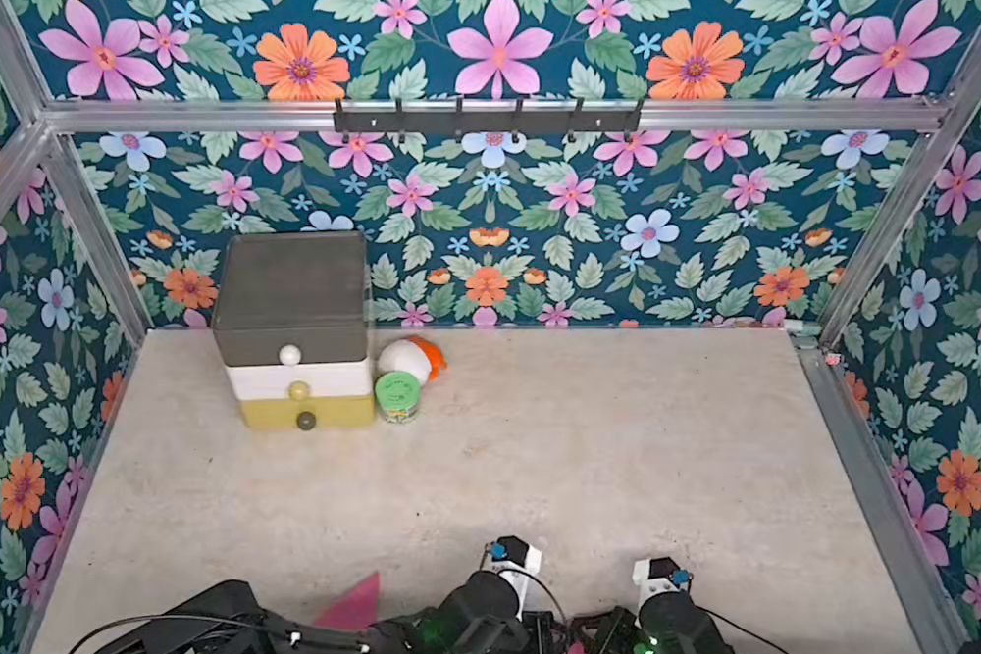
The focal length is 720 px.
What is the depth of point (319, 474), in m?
1.051
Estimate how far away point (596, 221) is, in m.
1.109
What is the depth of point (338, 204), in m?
1.077
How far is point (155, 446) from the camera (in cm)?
108.4
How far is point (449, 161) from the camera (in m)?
1.025
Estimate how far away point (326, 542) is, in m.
0.979
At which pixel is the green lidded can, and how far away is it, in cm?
(398, 395), 107.0 cm
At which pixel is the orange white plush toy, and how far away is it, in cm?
(407, 353), 111.9 cm
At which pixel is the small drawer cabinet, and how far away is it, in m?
(292, 338), 0.956 m
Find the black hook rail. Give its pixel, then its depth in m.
(400, 123), 0.931 m
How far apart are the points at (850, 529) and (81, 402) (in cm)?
113.1
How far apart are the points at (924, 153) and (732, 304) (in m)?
0.344
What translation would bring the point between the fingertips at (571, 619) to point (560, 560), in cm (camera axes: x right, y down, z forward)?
-0.2, -5.6, 7.2
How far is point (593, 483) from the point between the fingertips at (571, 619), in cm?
22.1
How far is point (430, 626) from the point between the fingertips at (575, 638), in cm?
22.8
